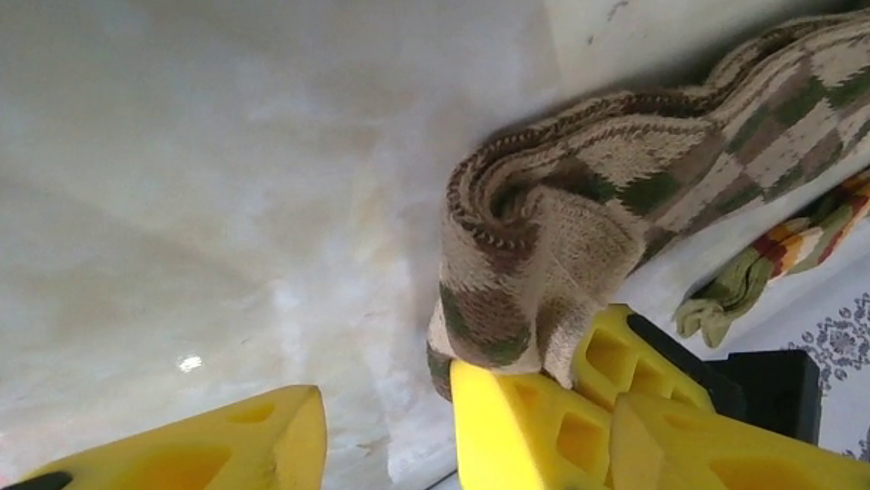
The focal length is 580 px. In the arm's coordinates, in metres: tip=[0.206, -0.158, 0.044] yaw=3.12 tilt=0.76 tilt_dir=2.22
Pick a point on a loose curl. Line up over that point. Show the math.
Loose curl: at (518, 237)
Where the gripper would land: (378, 258)
Gap right in the picture ≈ 0.019 m
Gap up in the picture ≈ 0.019 m
Picture right, in the arm's axes = (cos(yaw), sin(yaw)) = (cos(3.12), sin(3.12)) = (-1.000, 0.022)
Picture up, in the arm's axes = (-sin(yaw), cos(yaw)) = (-0.022, -1.000)
Move = gap right × picture right + gap up × picture up = 0.019 × (-1.000, 0.022) + 0.019 × (-0.022, -1.000) = (-0.019, -0.019) m
Goal = tip + move = (0.206, -0.158) + (-0.019, -0.019) = (0.187, -0.177) m
Length of the move = √((-0.019)² + (-0.019)²) = 0.027 m
Lined up before moving (within 0.02 m)? 0.027 ≥ 0.02, so no
